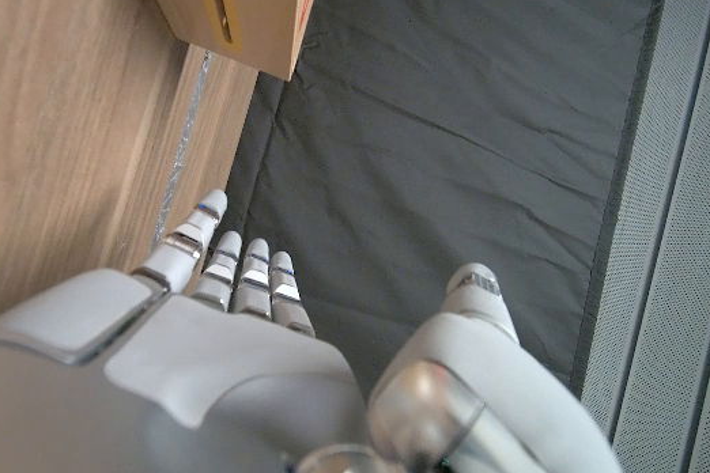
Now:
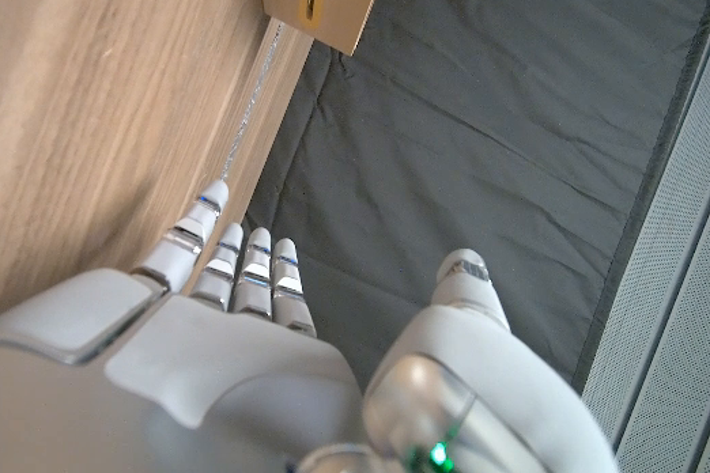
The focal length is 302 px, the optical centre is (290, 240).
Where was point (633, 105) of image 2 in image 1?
[599, 89]
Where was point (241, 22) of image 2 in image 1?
[136, 53]
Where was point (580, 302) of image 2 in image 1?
[569, 298]
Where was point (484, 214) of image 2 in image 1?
[464, 218]
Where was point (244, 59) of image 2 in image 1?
[155, 98]
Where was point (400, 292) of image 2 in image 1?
[385, 314]
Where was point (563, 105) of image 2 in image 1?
[531, 96]
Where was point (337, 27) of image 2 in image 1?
[264, 51]
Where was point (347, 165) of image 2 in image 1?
[315, 183]
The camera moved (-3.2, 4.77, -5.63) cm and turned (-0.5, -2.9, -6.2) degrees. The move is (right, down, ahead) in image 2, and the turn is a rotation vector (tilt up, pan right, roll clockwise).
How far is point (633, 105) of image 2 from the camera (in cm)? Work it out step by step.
In image 1: (599, 89)
Lens distortion: small, but non-square pixels can throw off triangulation
Depth ≈ 70.7 cm
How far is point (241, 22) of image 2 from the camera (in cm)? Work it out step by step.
In image 1: (136, 53)
Lens distortion: small, but non-square pixels can throw off triangulation
Depth ≈ 23.7 cm
